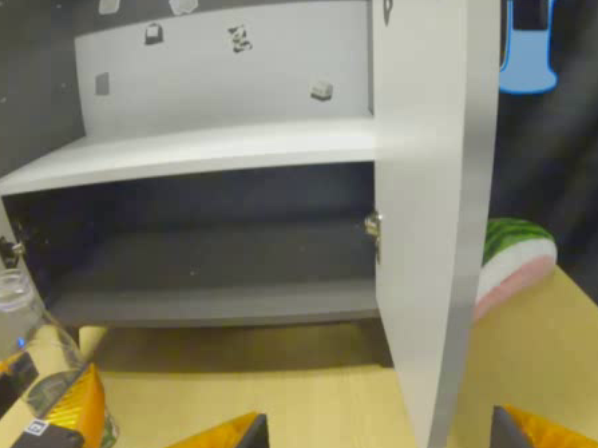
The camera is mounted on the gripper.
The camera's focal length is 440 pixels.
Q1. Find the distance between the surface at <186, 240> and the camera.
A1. ~68.6 centimetres.

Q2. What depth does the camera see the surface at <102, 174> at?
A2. ~42.9 centimetres.

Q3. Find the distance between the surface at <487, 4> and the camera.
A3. ~13.6 centimetres.

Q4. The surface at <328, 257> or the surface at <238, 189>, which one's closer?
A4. The surface at <328, 257>.

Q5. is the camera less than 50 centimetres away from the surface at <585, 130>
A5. No.

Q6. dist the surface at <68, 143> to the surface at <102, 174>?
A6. ~28.3 centimetres.

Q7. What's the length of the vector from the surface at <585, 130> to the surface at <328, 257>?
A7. ~60.6 centimetres.

